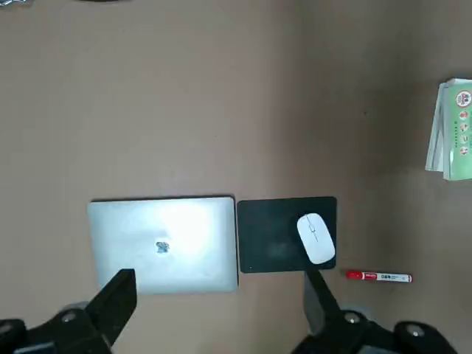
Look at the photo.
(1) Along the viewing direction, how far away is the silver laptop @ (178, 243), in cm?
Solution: about 60.4 cm
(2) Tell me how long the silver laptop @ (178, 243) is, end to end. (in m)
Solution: about 0.304 m
